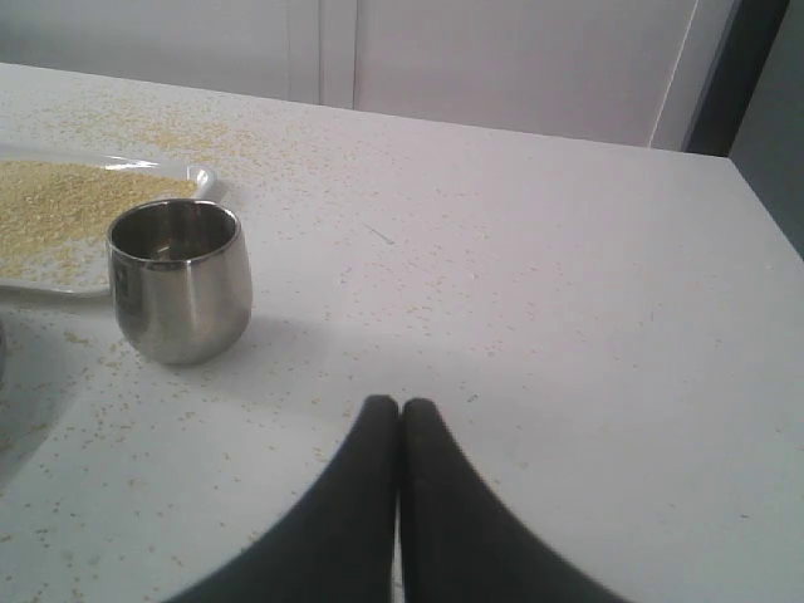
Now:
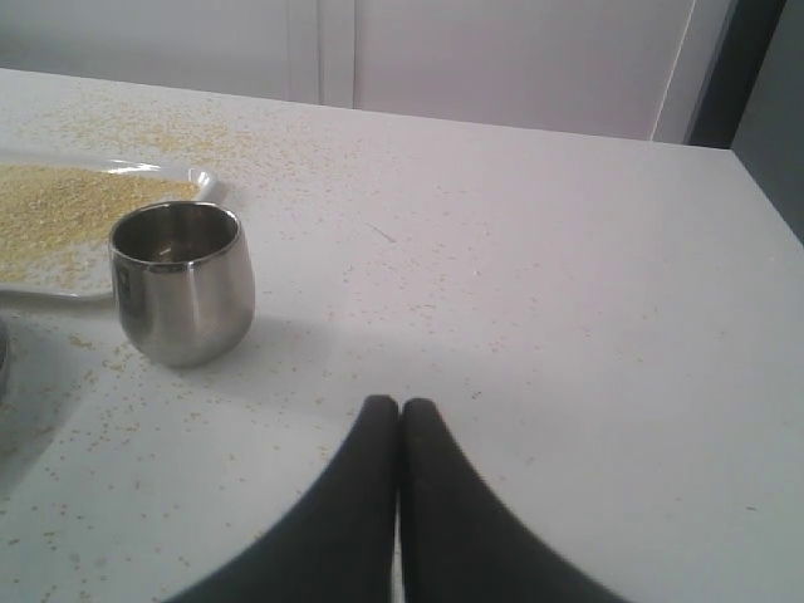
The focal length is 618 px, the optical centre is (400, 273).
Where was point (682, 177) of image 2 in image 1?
[680, 184]
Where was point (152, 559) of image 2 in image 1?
[145, 558]
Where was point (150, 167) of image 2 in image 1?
[148, 164]
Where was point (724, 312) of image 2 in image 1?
[720, 319]
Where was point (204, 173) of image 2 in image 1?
[202, 172]
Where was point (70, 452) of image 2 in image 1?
[65, 449]
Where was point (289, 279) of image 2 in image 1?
[287, 279]
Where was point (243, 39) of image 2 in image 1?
[243, 38]
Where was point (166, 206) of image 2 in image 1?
[165, 204]
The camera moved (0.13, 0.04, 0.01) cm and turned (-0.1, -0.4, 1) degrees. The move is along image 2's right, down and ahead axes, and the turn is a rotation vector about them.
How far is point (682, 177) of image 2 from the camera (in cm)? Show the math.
Match in image 1: (680, 184)
Lens distortion: small
Without the rotation = (680, 184) rotated by (0.1, 0.4, -1) degrees = (684, 178)
Parallax in x = 684 - 682 = 2 px, too small to triangulate
Estimated depth ≈ 61.6 cm
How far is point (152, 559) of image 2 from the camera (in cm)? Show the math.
Match in image 1: (145, 558)
Lens distortion: small
Without the rotation = (145, 558) rotated by (0.1, 0.4, -1) degrees = (155, 560)
Parallax in x = 155 - 152 = 3 px, too small to triangulate
Estimated depth ≈ 27.6 cm
